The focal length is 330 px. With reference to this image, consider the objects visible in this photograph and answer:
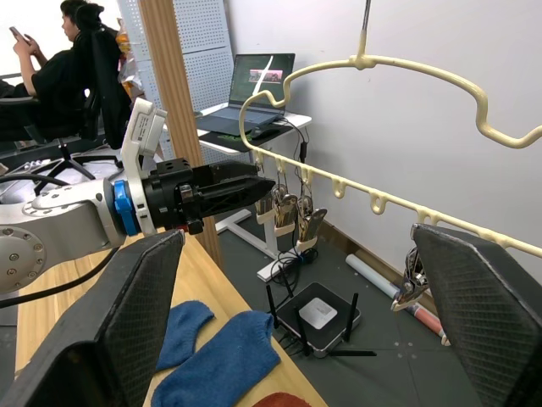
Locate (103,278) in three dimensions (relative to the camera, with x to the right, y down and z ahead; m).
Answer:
(-0.036, 0.017, 0.071)

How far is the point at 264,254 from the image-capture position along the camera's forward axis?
56.03 inches

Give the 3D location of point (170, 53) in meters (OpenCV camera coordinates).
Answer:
(-0.147, -0.214, 0.481)

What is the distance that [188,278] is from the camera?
0.516 metres

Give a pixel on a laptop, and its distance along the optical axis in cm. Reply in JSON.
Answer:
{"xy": [253, 86], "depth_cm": 139.8}

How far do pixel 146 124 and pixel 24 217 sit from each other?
0.108m

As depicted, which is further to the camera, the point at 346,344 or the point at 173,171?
the point at 346,344

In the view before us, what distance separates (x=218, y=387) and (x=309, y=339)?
0.725 metres

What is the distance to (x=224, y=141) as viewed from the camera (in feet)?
3.961

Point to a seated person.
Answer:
(59, 59)

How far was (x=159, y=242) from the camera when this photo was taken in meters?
0.087

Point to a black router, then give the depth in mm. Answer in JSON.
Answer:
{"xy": [318, 314], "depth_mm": 1086}

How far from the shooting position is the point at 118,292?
65mm

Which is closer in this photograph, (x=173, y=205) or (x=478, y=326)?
(x=478, y=326)

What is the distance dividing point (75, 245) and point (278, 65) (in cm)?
122.9

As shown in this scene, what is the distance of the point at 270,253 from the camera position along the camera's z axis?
4.572 ft

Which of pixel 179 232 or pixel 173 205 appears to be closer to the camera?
pixel 179 232

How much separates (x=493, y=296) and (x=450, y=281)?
1.7 cm

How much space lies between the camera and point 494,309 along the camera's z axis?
2.68 inches

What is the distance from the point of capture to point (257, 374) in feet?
1.223
